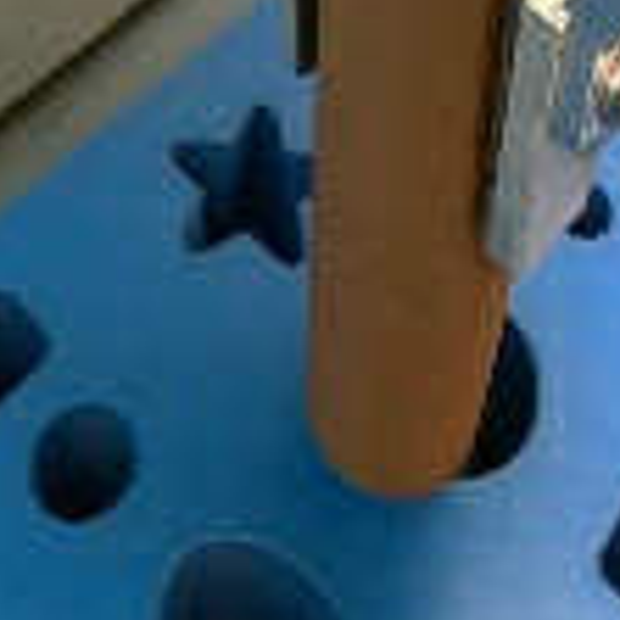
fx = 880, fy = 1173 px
What's the range from the camera to the point at (108, 533) in cm?
Answer: Depth: 18.1 centimetres.
How far from the camera would you say the point at (561, 64) is in cm?
Answer: Maybe 11.3 centimetres.
Quick one: depth of the point at (455, 192) in cm?
Answer: 13.6 centimetres, roughly.
What's the depth to the point at (388, 572) in cm?
Answer: 17.8 centimetres.
Range to the point at (483, 231) in cm?
Answer: 14.2 centimetres or so.
For the point at (550, 259) and the point at (198, 522), whose distance to the camera is larger?
Answer: That's the point at (550, 259).
